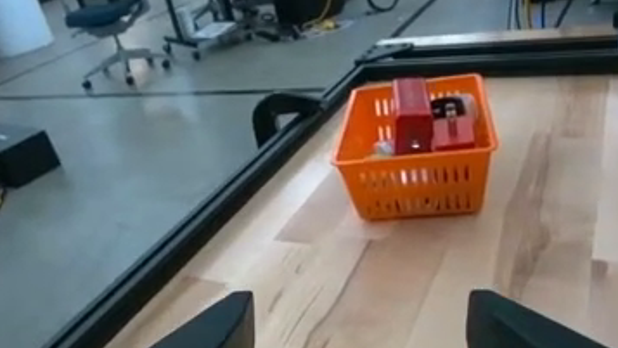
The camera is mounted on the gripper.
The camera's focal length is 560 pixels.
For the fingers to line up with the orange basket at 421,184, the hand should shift 65 mm to the right.
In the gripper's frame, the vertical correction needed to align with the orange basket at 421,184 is 60 mm down.
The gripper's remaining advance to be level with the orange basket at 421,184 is 281 mm.
